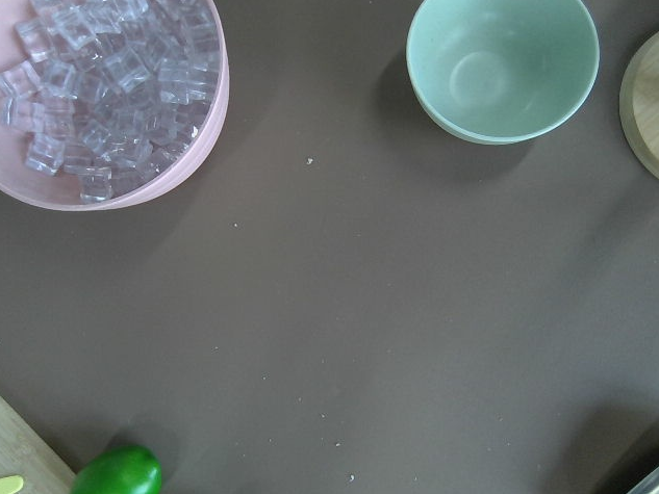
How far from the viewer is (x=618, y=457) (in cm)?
36.3

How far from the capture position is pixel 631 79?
38.3 cm

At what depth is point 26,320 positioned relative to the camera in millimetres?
410

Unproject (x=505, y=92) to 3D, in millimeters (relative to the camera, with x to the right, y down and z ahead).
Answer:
(142, -125, 388)

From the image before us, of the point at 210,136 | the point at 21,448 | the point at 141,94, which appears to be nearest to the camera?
the point at 210,136

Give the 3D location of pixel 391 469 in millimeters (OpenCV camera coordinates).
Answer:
(49, 173, 375)

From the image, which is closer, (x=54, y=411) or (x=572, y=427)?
(x=572, y=427)

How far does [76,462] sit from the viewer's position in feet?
1.30

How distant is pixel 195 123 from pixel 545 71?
0.879 feet

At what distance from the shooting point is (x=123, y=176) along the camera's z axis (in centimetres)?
36.6

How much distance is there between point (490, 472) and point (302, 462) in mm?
145

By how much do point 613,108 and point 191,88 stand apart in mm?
332

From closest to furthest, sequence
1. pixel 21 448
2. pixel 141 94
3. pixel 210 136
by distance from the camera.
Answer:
pixel 210 136 < pixel 141 94 < pixel 21 448

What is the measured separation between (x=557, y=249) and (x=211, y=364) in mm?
293

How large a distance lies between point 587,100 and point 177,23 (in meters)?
0.33

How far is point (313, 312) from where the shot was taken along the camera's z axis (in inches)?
15.42

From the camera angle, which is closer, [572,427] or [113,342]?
[572,427]

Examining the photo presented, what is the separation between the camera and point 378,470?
37.5cm

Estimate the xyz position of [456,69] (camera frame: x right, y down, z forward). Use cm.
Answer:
(10.3, -14.5, 39.2)

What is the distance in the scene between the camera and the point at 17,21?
36.4 centimetres

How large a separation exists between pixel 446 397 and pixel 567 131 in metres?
0.24

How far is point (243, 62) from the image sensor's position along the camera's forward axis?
0.42 m

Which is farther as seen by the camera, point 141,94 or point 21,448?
point 21,448
